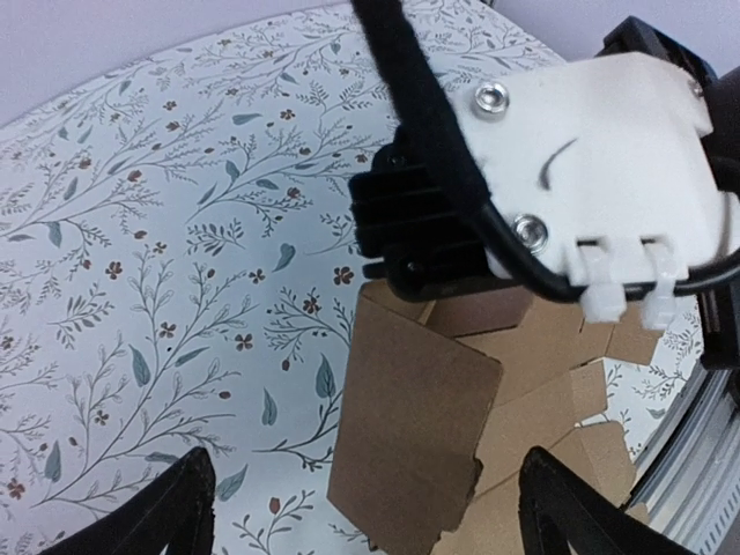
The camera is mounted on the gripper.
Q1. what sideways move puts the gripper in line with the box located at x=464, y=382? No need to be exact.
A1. 2 cm to the right, roughly.

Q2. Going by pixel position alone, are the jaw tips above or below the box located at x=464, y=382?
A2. The jaw tips appear below the box located at x=464, y=382 in the image.

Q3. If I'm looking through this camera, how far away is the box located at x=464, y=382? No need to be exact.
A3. Maybe 9 cm.

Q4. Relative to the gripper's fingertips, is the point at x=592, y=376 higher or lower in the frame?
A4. In the frame, the point at x=592, y=376 appears higher than the gripper's fingertips.

